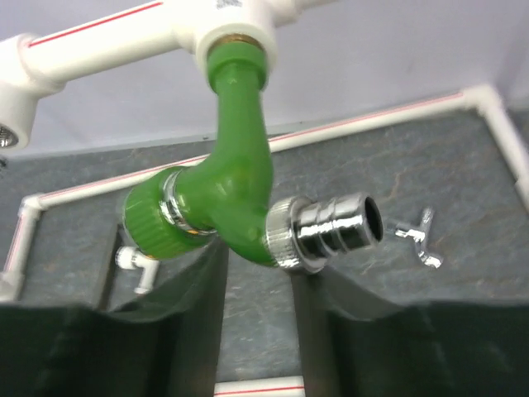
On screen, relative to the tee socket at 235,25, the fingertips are lower.
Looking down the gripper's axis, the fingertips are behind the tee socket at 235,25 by 60 mm.
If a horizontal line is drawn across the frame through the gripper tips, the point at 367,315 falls below it.
